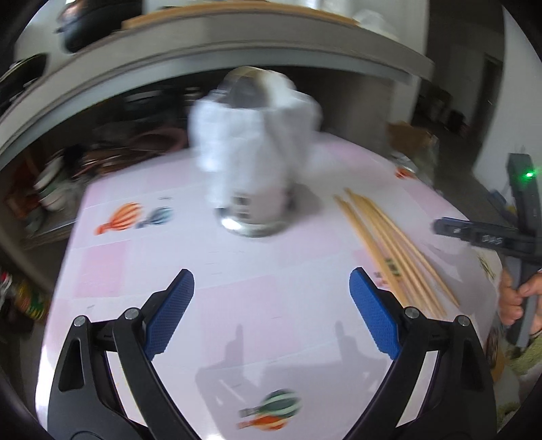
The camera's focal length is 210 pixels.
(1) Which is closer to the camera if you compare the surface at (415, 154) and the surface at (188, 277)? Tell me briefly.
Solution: The surface at (188, 277), it seems.
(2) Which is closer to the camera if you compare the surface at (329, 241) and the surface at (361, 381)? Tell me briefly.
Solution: The surface at (361, 381), it seems.
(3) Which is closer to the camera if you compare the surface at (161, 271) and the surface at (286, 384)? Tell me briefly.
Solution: The surface at (286, 384), it seems.
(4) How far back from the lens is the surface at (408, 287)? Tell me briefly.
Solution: 8.4 inches from the camera.
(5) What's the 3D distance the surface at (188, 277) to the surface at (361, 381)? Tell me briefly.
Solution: Close to 7.5 inches.
